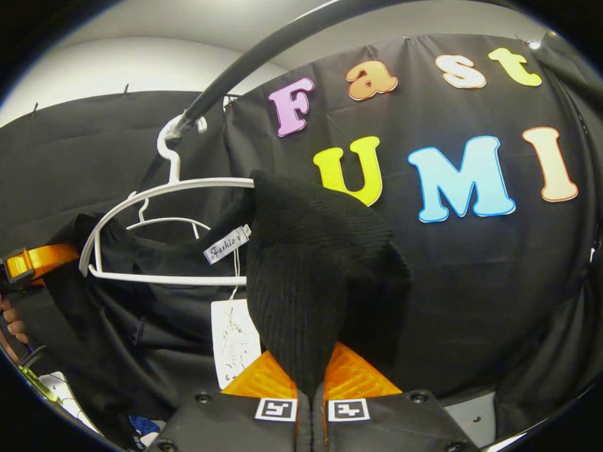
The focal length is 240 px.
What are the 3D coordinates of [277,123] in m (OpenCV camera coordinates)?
(-0.133, -0.625, 1.131)

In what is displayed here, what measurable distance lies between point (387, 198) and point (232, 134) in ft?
3.142

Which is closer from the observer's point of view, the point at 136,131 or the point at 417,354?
the point at 417,354

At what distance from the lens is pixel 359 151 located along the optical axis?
946 millimetres

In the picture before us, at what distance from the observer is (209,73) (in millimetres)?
1853

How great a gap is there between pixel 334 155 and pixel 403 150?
0.318 m

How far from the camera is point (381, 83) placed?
82.1 centimetres

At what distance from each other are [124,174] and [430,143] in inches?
66.63

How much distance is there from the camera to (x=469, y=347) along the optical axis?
647 mm

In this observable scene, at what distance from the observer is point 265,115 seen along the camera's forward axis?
1.162 m

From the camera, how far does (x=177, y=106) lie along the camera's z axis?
3.960ft

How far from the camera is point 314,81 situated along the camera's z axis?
39.23 inches

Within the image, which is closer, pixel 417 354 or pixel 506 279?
pixel 506 279

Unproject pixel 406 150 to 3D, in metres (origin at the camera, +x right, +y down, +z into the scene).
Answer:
(0.413, -0.346, 0.817)

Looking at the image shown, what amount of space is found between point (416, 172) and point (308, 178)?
50.3 centimetres

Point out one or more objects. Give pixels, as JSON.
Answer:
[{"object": "white wire hanger", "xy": [169, 221]}]

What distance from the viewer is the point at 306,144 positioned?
1087 mm

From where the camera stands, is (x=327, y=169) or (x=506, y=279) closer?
(x=506, y=279)
